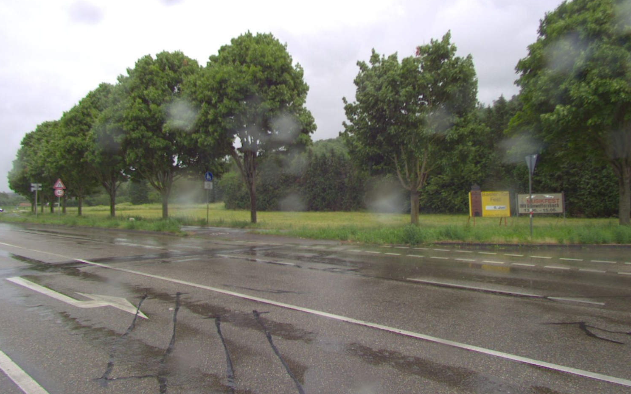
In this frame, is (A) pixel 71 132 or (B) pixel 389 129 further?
(A) pixel 71 132

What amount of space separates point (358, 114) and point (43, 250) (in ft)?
49.4

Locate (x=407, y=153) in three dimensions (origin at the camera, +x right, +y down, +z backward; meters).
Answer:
(4.46, -2.08, -20.99)

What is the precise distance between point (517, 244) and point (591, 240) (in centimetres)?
229

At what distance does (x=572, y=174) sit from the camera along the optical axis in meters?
40.1

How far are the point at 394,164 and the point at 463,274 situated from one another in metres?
7.83

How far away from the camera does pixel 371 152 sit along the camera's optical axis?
68.0 feet

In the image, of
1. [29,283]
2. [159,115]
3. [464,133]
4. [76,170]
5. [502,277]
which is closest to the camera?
[29,283]

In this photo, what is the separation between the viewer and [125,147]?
2807 centimetres

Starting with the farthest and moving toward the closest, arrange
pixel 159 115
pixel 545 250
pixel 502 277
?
pixel 159 115 → pixel 502 277 → pixel 545 250

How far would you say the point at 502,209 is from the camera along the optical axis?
22869mm

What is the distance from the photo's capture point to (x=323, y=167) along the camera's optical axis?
61051mm

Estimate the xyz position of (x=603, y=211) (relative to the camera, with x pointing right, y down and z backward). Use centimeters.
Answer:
(2413, 118, -3710)

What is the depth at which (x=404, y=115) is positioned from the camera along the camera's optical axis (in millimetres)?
21547

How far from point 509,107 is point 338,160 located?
22053 millimetres

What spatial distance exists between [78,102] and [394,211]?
3483cm

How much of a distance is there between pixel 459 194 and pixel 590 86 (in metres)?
27.6

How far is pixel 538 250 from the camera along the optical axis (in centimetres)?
1454

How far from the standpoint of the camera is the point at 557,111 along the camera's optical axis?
18.7 meters

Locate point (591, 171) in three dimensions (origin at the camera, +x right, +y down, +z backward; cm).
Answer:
(2362, -208, -3784)

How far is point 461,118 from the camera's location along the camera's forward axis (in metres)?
20.8

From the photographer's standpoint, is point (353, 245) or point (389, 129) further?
point (389, 129)

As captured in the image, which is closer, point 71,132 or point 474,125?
point 474,125
